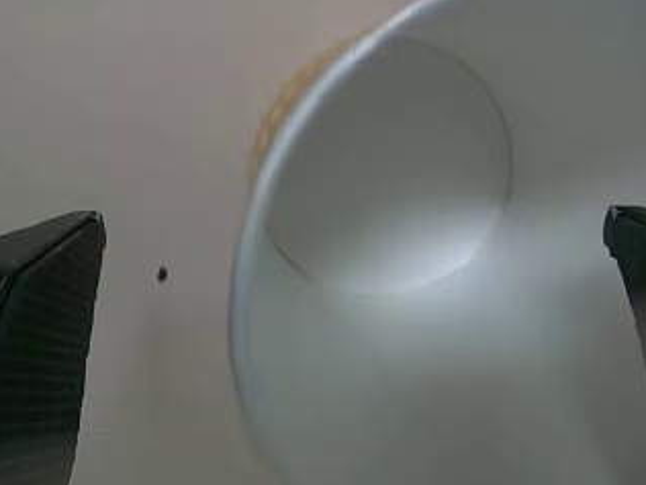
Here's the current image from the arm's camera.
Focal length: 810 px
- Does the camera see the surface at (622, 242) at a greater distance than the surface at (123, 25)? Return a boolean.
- false
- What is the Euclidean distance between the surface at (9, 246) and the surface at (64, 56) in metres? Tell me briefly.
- Straight-line distance, the surface at (9, 246) to the surface at (64, 56): 0.100m.
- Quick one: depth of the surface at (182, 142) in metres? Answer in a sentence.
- The distance from the camera to the surface at (182, 142) comes out to 0.175m.
